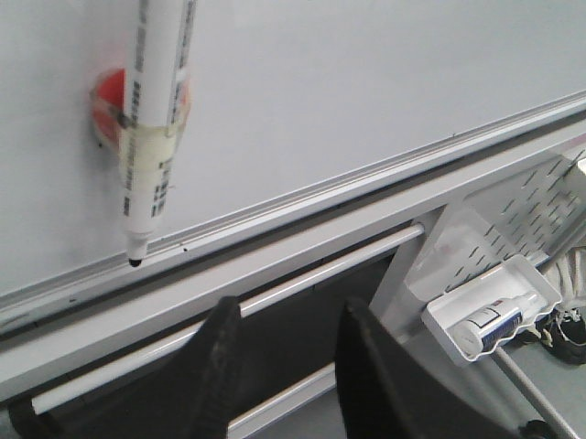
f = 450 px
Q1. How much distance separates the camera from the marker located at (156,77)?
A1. ~114 mm

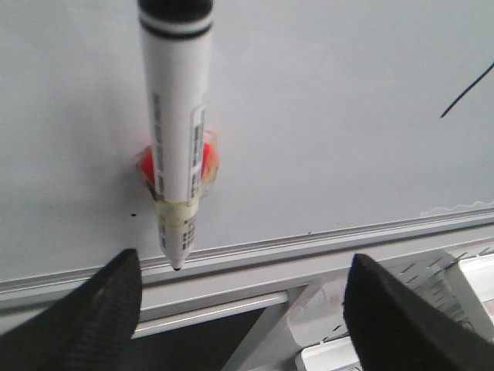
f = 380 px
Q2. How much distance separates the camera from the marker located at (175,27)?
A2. ~72 mm

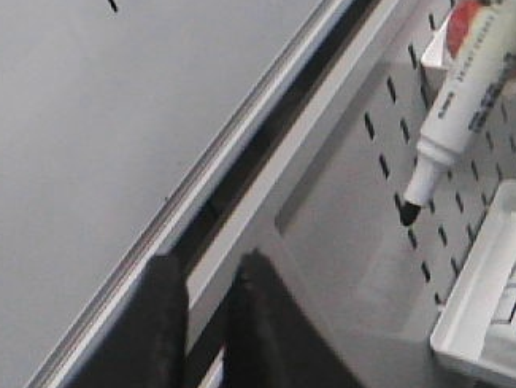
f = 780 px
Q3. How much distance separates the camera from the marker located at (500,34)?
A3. ~206 mm

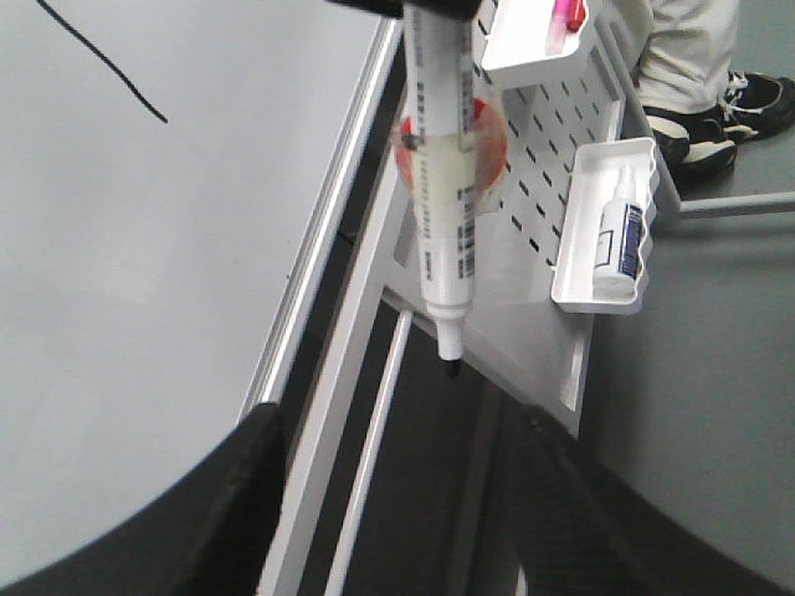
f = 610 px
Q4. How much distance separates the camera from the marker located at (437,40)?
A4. ~125 mm

